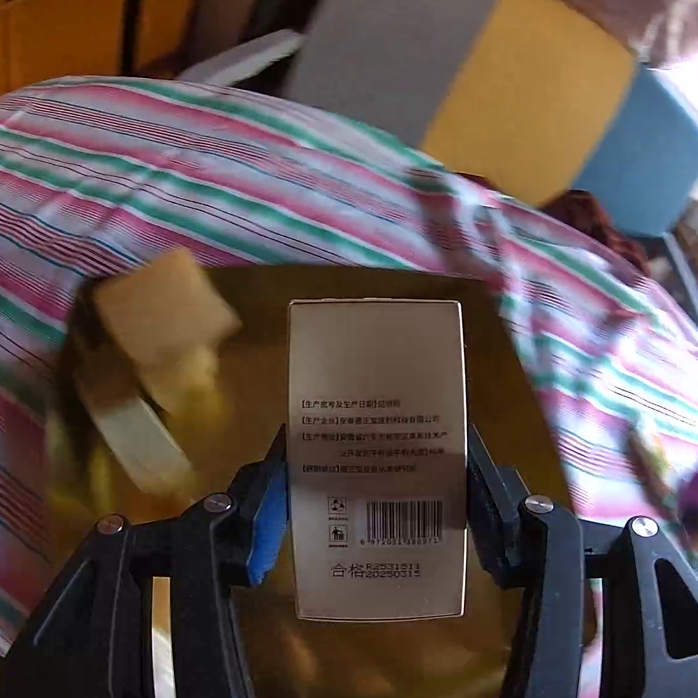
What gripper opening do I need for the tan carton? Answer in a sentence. The tan carton measures 48 millimetres across.
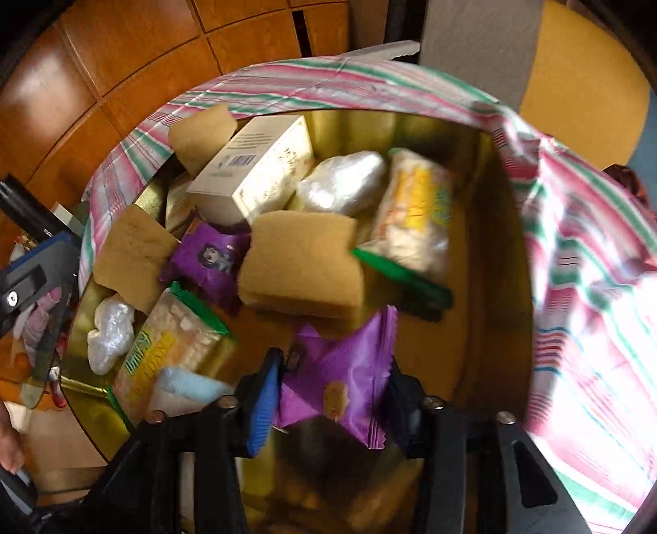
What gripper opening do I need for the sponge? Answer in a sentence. The sponge measures 62 millimetres across.
